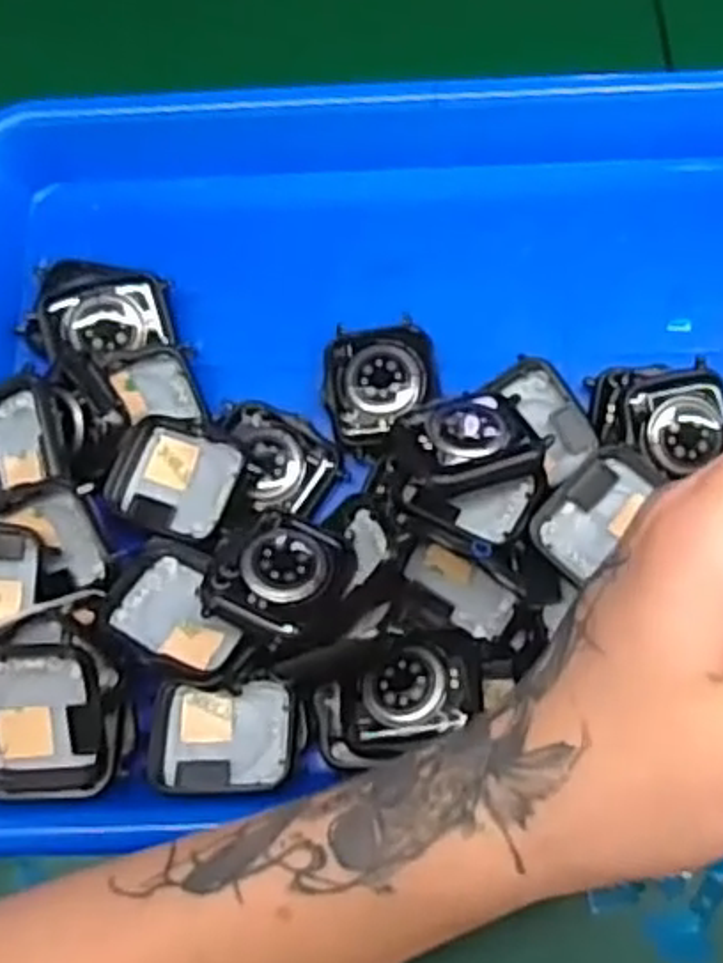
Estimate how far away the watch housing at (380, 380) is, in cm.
34.8
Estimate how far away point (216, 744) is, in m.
0.303
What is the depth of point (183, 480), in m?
0.328
